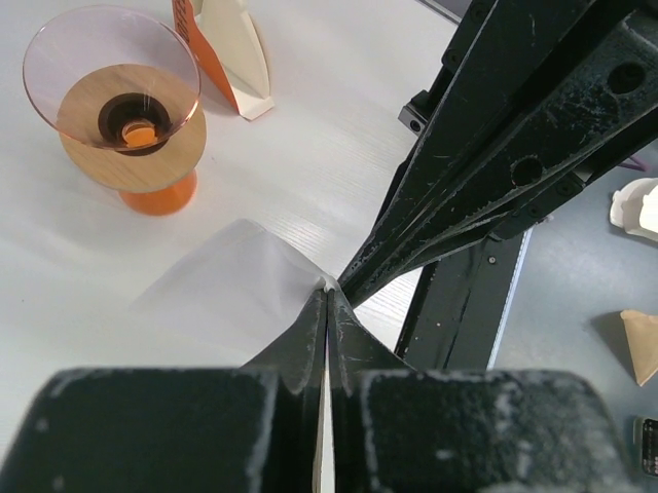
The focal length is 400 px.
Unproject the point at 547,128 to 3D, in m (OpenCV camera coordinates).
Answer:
(0.063, -0.035, 0.116)

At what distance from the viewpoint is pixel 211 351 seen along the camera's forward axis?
18.09 inches

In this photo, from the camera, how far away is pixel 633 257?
2.174ft

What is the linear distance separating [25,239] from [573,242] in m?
0.745

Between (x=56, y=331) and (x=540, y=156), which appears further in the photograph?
(x=56, y=331)

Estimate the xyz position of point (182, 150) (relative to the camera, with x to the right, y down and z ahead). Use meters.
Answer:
(-0.134, -0.088, 0.357)

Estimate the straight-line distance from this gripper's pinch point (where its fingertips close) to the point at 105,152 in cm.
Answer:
28.6

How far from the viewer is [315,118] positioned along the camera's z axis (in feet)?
1.829

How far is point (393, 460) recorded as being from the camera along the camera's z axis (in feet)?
0.099

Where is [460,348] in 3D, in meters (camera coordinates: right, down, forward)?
(0.172, 0.134, 0.540)

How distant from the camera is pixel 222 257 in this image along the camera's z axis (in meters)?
0.490

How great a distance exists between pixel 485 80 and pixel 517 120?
1.5 centimetres

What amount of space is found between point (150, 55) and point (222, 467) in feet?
1.237

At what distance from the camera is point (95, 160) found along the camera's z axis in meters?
0.335

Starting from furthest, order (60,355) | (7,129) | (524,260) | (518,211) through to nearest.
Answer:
(524,260) → (7,129) → (60,355) → (518,211)

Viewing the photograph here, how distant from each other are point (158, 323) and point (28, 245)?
0.161m

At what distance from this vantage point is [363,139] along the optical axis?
571mm

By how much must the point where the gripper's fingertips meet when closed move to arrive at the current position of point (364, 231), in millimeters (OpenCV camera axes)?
(45, -42, 392)

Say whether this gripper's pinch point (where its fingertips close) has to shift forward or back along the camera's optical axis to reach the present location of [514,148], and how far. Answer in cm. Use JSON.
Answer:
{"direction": "back", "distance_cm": 2.7}

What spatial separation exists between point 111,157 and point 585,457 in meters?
0.383

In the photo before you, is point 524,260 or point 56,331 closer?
point 56,331

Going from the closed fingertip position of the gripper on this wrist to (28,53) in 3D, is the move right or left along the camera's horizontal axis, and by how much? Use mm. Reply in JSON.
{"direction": "left", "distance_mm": 205}

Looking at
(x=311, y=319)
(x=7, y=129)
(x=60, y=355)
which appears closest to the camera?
(x=311, y=319)

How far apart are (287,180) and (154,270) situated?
0.197 meters

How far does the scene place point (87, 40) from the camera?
0.308 m

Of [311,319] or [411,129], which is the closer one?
[311,319]

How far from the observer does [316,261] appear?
51.4 centimetres
